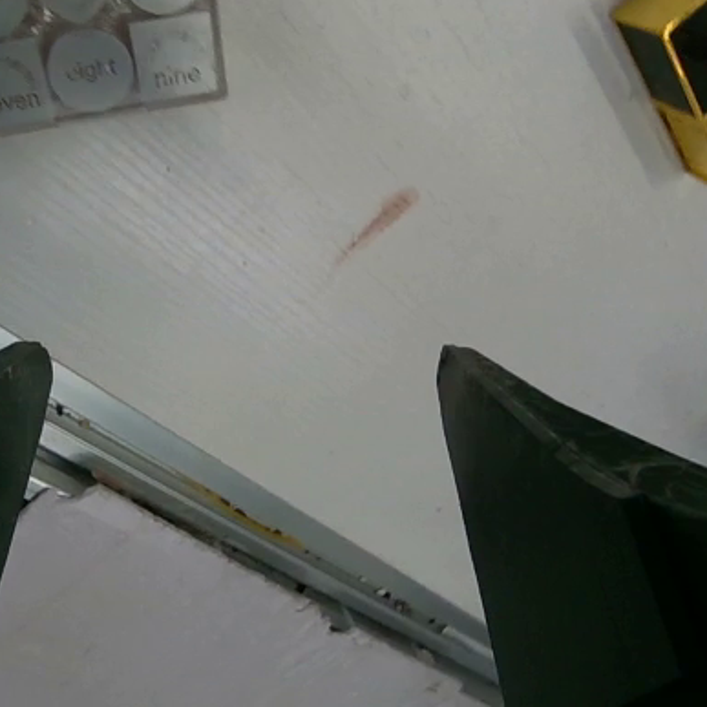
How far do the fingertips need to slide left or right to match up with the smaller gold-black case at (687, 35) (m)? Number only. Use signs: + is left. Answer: -0.121
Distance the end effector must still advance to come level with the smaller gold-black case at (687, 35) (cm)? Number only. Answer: 9.4
